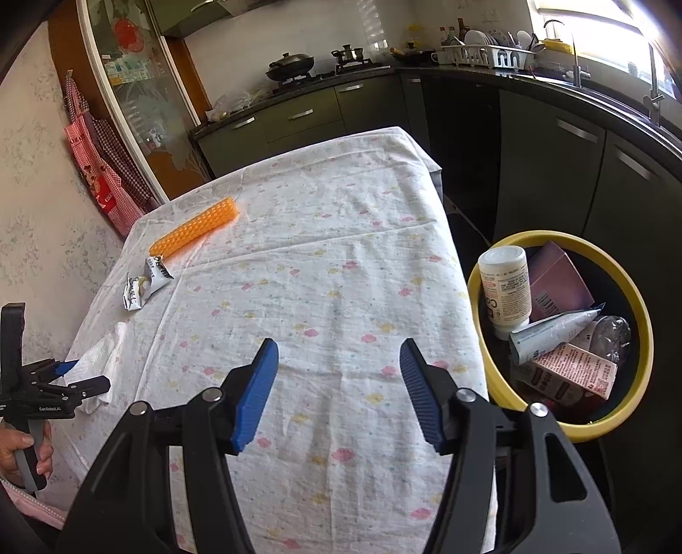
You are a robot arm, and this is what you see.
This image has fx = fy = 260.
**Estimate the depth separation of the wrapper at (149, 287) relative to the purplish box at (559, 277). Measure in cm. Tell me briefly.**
by 6.5 centimeters

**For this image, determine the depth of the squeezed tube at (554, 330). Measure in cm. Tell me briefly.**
17.4 centimeters, roughly.

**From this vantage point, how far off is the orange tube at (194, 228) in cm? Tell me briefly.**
Close to 31.0 centimeters.

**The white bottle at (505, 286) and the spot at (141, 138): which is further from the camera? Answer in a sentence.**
I think the spot at (141, 138).

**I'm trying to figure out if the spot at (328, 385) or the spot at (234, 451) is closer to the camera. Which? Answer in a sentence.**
The spot at (234, 451) is in front.

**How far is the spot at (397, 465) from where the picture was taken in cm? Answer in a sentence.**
That's 10.8 centimeters.

